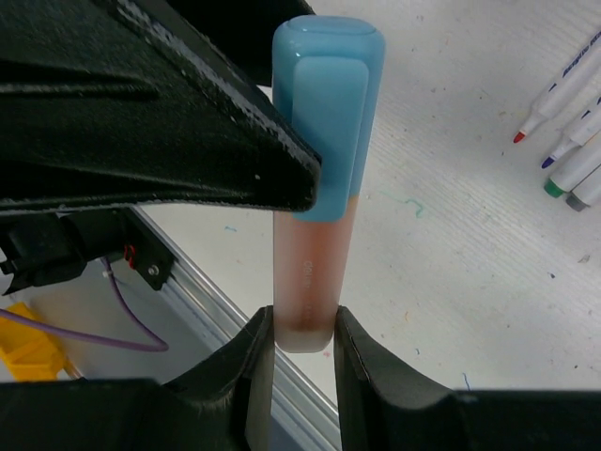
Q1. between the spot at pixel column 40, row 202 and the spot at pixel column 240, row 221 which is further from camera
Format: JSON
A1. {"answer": "spot at pixel column 240, row 221"}

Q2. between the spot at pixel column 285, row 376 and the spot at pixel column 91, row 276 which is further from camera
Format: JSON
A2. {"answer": "spot at pixel column 91, row 276"}

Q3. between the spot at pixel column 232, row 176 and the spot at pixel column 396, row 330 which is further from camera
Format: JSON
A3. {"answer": "spot at pixel column 396, row 330"}

